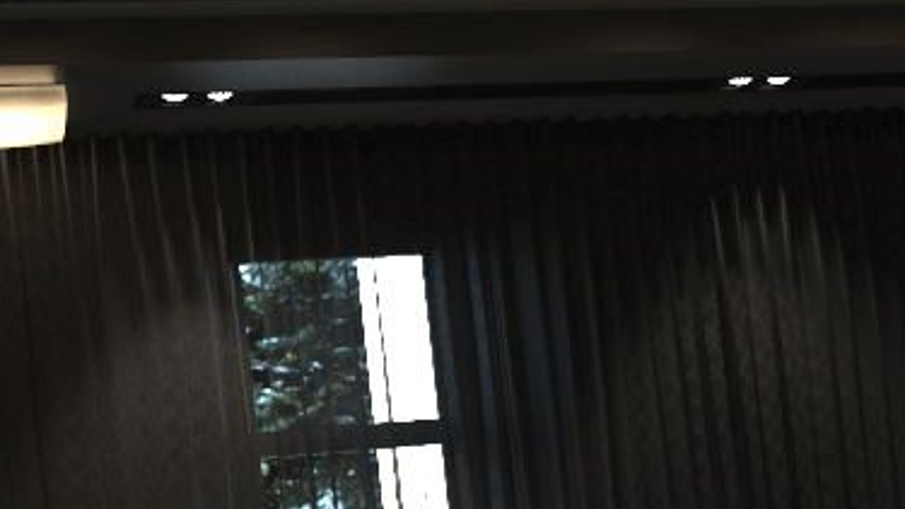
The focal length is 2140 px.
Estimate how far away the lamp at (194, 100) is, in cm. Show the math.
Edges: (136, 100), (253, 97)
True size ≈ 41.5 cm
Size in pixels = √((253 - 136)² + (100 - 97)²) = 117 px
Depth = focal length · true size / size in pixels = 2140 · 41.5 / 117 = 759.1 cm
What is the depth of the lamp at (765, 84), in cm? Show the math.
Edges: (711, 84), (807, 82)
True size ≈ 36.7 cm
Size in pixels = √((807 - 711)² + (84 - 82)²) = 96 px
Depth = focal length · true size / size in pixels = 2140 · 36.7 / 96 = 818.1 cm
